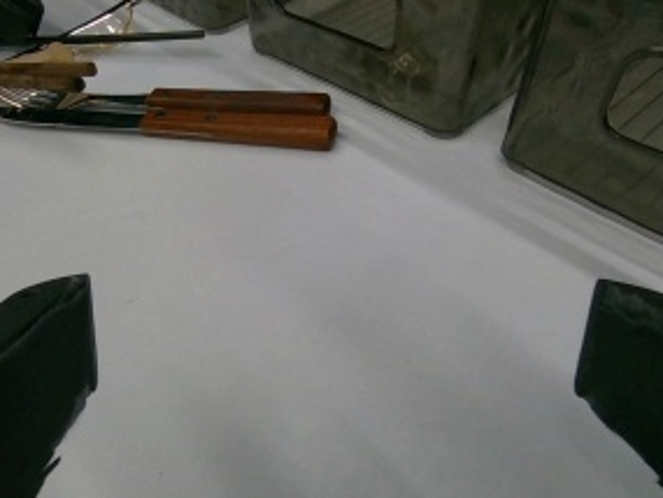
(1) Quick one: pixel [454, 168] or pixel [615, 161], which is farther out from the camera?
Solution: pixel [454, 168]
(2) Assess if pixel [22, 175] is at a larger distance from the camera than pixel [498, 324]. Answer yes or no.
Solution: yes
(3) Estimate the distance between the camera and pixel [429, 187].
Solution: around 21.7 cm
(4) For this image, is pixel [29, 173] less than 10 cm away from the camera? Answer yes or no.
Solution: no
(5) How far does the camera sit from pixel [489, 31]?
Solution: around 21.2 cm
(6) I'd like to know the distance between pixel [498, 324] and pixel [454, 168].
Solution: around 8.1 cm
